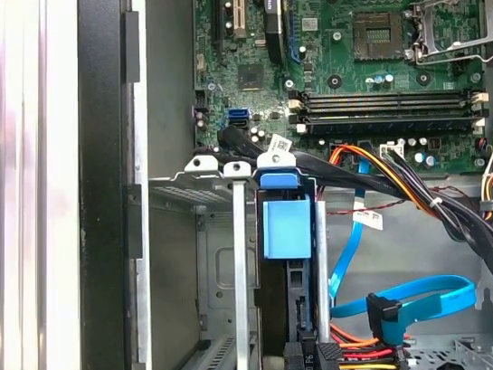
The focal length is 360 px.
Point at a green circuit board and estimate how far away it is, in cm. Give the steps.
Location: (223, 65)
Opposite edges: (195, 87), (483, 87)
Size in the image = 483 − 195 = 288 px
Real size ≈ 24.3 cm
Depth = focal length × real size ÷ size in the image = 360 × 24.3 ÷ 288 = 30.4 cm
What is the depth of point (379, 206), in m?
0.26
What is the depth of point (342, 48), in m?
0.30
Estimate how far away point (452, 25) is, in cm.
30.1
